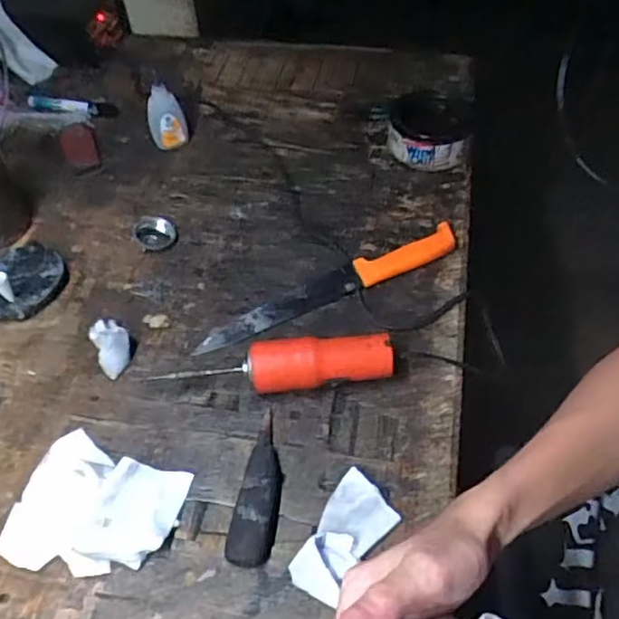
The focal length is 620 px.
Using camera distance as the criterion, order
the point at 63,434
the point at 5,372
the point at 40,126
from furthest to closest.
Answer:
the point at 40,126
the point at 5,372
the point at 63,434

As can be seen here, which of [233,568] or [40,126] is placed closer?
[233,568]

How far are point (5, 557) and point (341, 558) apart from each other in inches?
10.23

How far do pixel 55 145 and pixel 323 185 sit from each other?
1.135ft

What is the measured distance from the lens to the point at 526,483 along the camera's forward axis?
39.1 centimetres

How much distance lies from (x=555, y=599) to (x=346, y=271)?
1.153 ft

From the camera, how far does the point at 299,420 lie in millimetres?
550

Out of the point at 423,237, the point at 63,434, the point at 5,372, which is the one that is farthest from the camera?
the point at 423,237

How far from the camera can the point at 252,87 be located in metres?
0.879

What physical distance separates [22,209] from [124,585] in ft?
1.414

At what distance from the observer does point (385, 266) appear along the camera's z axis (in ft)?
2.124

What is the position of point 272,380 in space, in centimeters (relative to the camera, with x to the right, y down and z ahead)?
(-3.2, 6.2, 54.1)

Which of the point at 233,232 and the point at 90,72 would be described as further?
the point at 90,72

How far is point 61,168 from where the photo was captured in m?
0.758

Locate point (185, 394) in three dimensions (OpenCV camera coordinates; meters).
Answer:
(-0.114, 0.078, 0.570)

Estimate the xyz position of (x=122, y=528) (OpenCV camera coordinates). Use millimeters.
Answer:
(-143, 168, 476)

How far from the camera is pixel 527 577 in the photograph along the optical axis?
0.531 metres

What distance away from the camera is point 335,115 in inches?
33.32

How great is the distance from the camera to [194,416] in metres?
0.558

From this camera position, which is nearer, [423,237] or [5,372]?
[5,372]

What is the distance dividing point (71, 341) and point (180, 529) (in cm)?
23.2

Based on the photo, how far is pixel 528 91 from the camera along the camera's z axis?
2.563 feet

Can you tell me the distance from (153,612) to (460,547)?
248mm
